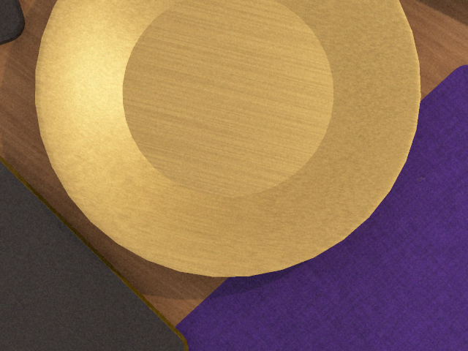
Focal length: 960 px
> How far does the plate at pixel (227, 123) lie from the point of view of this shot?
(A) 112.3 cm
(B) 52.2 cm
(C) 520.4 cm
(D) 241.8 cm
B
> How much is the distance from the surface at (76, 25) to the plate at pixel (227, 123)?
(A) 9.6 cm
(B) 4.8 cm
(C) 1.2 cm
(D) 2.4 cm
A
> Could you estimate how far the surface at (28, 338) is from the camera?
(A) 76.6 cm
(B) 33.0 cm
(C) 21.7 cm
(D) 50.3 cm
D
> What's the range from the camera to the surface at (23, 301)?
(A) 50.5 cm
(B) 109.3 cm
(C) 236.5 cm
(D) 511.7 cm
A
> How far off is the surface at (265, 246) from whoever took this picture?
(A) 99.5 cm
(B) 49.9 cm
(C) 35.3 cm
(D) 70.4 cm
B
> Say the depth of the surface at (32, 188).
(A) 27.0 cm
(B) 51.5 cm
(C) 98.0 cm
B
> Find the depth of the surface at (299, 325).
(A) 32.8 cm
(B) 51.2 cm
B
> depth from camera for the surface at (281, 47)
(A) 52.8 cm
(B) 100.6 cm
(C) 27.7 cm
A
